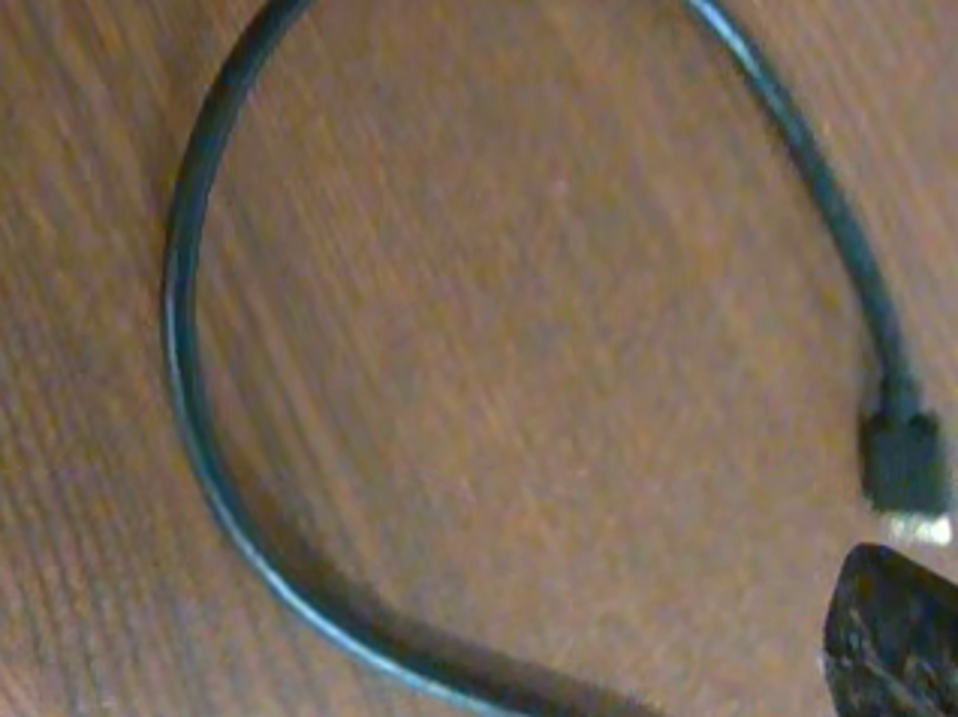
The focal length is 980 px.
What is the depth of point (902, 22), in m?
0.225
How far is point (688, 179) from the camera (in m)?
0.204
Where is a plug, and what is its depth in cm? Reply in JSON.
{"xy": [905, 453], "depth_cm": 20.9}
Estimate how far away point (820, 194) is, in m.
0.212
